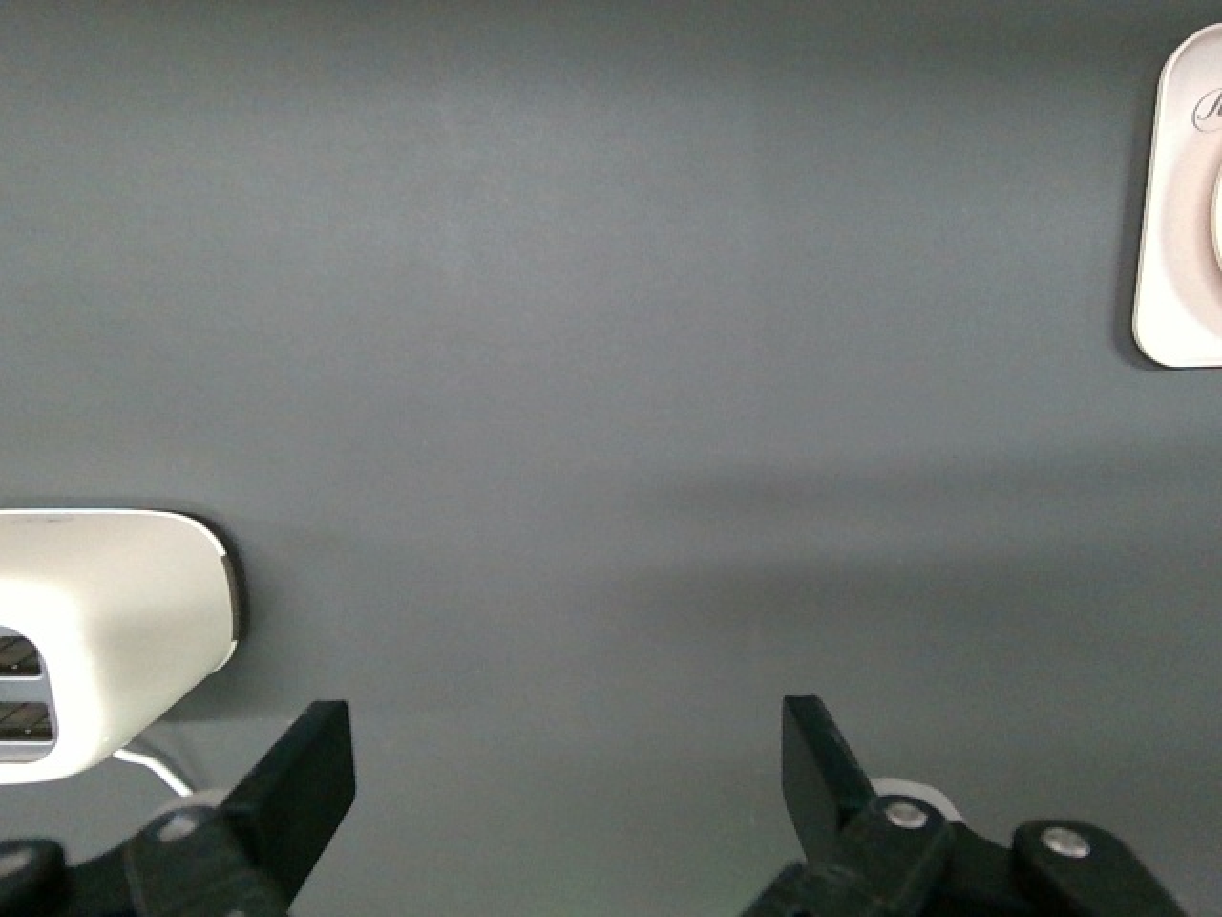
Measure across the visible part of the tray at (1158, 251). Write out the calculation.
True span: about 21.1 cm
Edge pixels: (1177, 48), (1177, 367)
Span in pixels = 367 - 48 = 319 px
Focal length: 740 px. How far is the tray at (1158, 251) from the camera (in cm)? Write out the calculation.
Distance = focal length * true span / span in pixels = 740 * 21.1 / 319 = 48.9 cm
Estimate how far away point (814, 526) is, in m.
0.559
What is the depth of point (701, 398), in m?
0.541
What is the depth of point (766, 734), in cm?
59.5
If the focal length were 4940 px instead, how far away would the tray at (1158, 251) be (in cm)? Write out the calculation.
Distance = focal length * true span / span in pixels = 4940 * 21.1 / 319 = 326.8 cm
